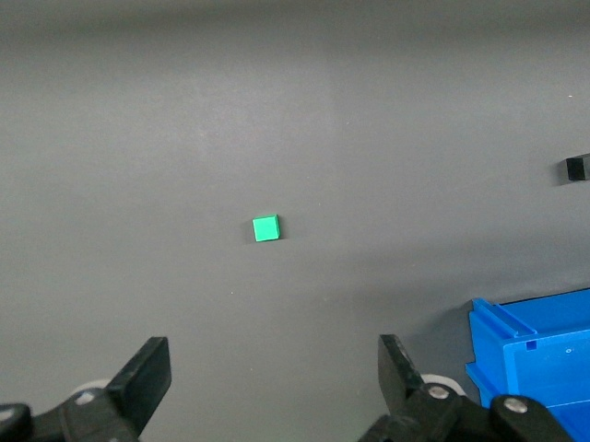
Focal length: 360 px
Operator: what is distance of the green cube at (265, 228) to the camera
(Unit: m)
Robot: 0.575 metres
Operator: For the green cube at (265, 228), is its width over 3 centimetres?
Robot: yes
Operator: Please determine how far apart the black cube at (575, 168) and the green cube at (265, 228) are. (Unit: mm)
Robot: 497 millimetres
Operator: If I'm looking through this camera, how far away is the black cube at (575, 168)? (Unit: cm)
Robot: 55.6 centimetres
